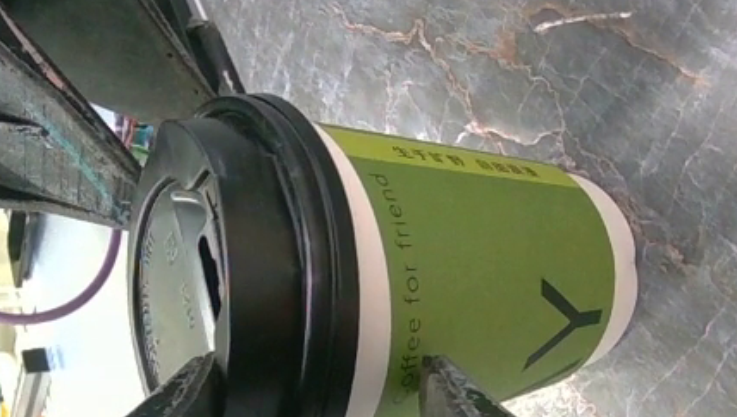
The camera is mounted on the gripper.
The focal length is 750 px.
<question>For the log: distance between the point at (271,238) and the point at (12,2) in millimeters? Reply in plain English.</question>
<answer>About 142 millimeters.</answer>
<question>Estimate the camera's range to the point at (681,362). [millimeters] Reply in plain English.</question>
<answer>The camera is 195 millimeters from the point at (681,362).</answer>
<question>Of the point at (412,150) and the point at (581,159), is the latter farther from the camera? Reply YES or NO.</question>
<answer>YES</answer>
